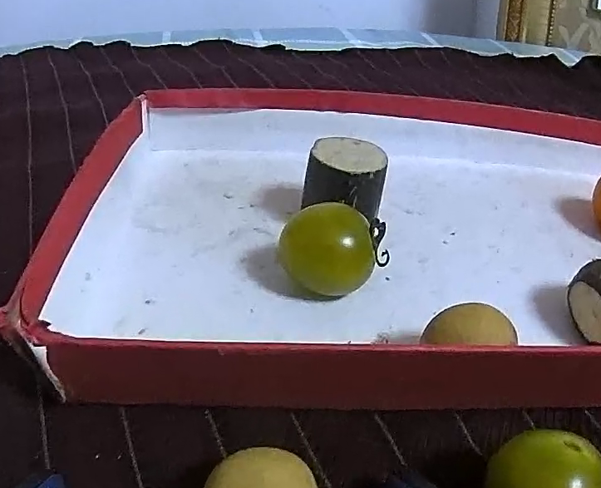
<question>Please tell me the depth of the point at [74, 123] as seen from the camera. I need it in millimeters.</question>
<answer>about 363 mm</answer>
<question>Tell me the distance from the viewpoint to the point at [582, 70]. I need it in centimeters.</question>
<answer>about 54.4 cm</answer>
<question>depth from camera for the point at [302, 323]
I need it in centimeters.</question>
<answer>about 21.2 cm</answer>
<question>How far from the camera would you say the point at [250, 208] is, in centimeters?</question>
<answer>about 27.6 cm</answer>
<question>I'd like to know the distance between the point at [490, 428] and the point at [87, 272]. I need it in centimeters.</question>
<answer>about 14.6 cm</answer>
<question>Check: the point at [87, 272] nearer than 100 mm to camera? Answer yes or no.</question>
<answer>no</answer>
